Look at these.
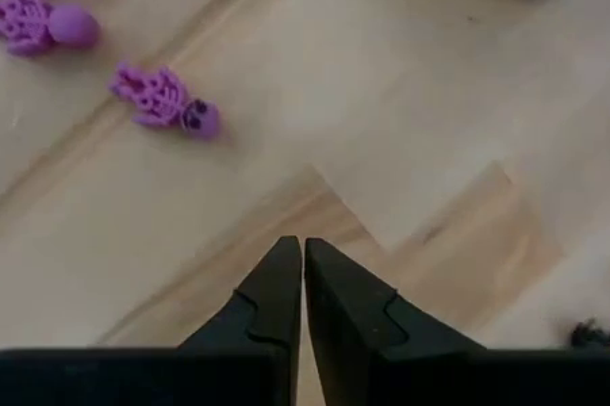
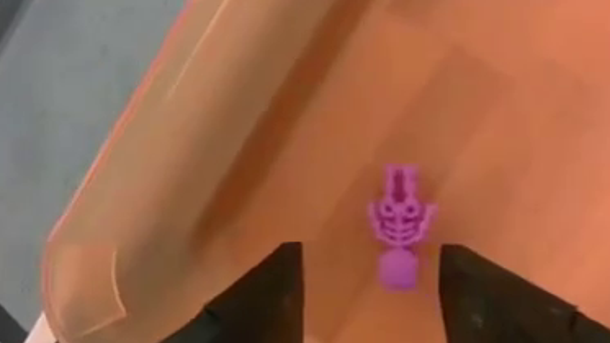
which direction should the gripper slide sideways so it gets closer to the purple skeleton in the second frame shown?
right
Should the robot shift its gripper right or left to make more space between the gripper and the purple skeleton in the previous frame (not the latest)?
right
